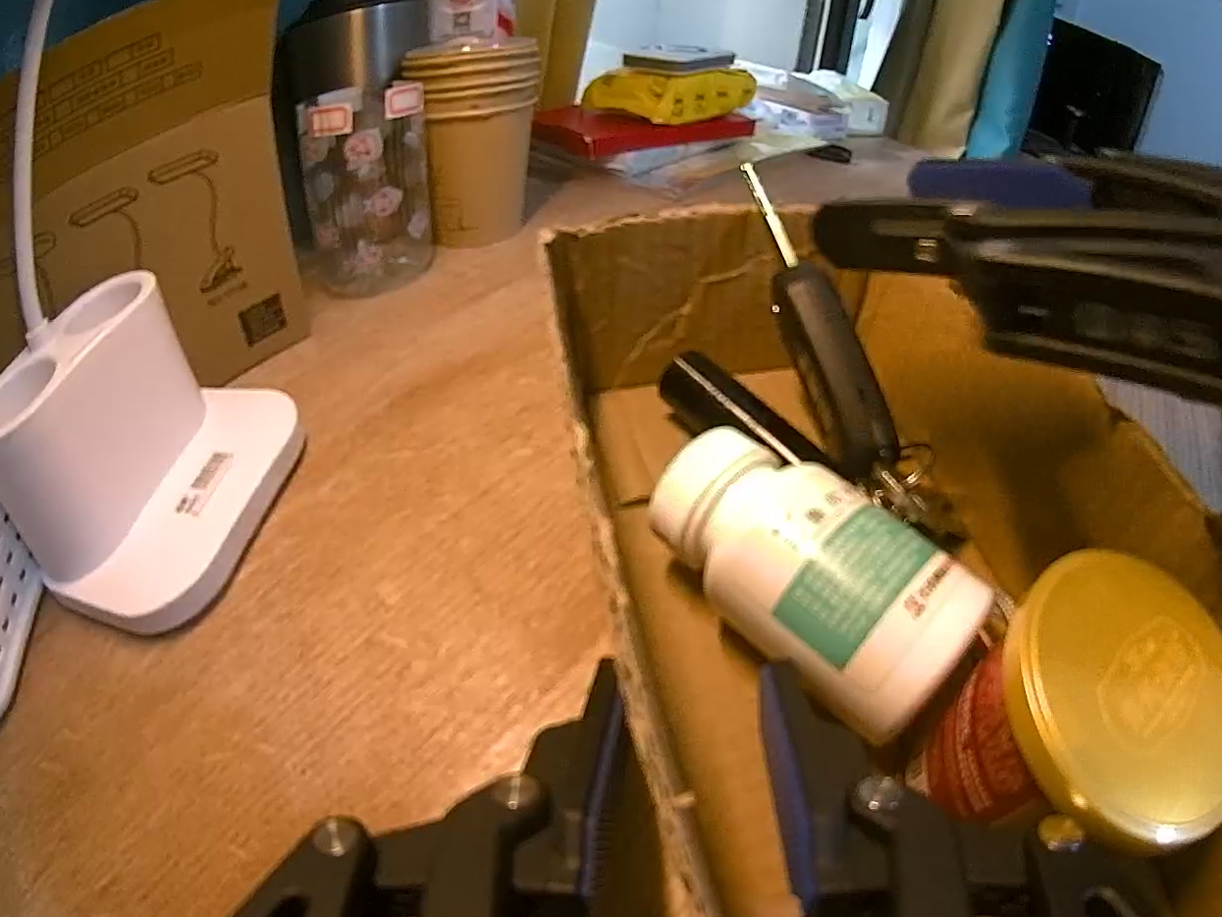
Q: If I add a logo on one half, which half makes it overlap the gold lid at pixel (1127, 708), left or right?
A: right
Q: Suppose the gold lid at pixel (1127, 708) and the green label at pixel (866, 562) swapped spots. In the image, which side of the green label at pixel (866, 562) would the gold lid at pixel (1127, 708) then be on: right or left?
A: left
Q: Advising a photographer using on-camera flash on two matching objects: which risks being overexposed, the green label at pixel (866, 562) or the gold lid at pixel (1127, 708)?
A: the gold lid
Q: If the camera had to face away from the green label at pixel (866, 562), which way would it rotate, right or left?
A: left
